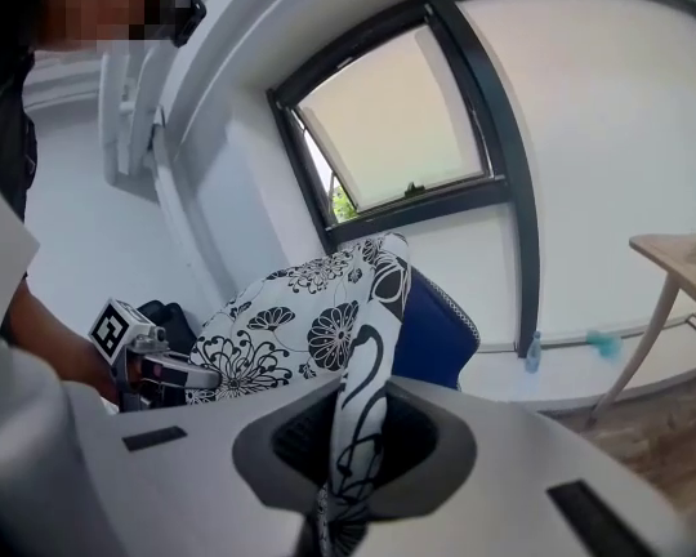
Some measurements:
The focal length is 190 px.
How far from the point at <241, 362> is the point at <204, 290>, in mm? Roughly is fine. Answer in a sentence. The point at <204, 290> and the point at <241, 362> are 1182 mm apart.
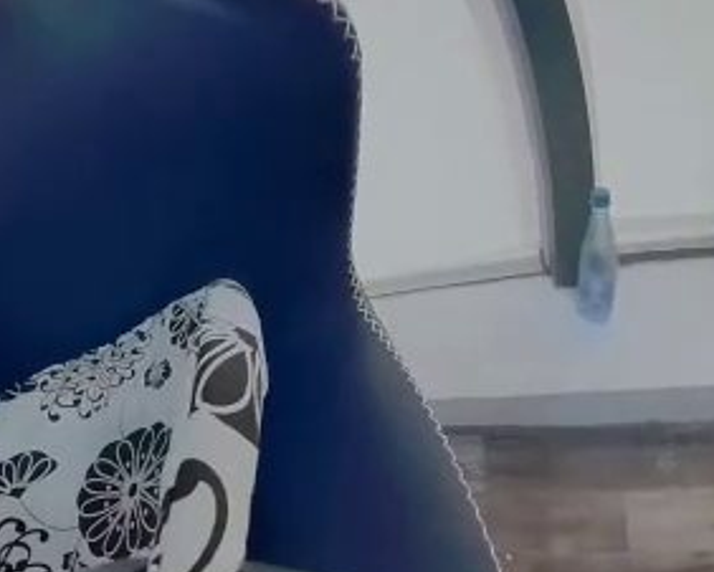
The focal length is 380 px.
How far from the point at <441, 413> is the point at <403, 322>, in mm? Roughly is fine. Answer in a sentence. The point at <403, 322> and the point at <441, 413> are 222 mm apart.
